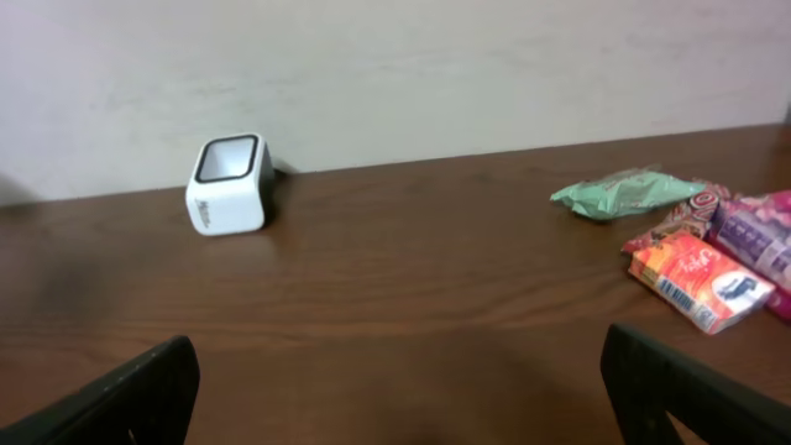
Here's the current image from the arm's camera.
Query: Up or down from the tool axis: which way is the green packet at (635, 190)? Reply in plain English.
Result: To aim directly at the green packet at (635, 190), the end effector must shift, in its own frame, down.
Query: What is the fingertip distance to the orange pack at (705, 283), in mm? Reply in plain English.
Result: Straight-line range from the fingertips to the orange pack at (705, 283): 304mm.
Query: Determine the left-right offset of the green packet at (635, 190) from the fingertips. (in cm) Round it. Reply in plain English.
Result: Seen from the wrist camera, the green packet at (635, 190) is offset from the fingertips by 24cm right.
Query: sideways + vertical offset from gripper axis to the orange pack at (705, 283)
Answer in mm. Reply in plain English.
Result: The alignment correction needed for the orange pack at (705, 283) in the gripper frame is 229mm right and 92mm down.
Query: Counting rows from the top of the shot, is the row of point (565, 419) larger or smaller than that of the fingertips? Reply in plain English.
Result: The row number is larger for point (565, 419).
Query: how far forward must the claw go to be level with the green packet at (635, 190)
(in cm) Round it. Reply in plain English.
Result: The forward offset of the green packet at (635, 190) from the gripper's fingertips along the gripper's axis is 31cm.
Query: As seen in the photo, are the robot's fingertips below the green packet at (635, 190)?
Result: Yes.
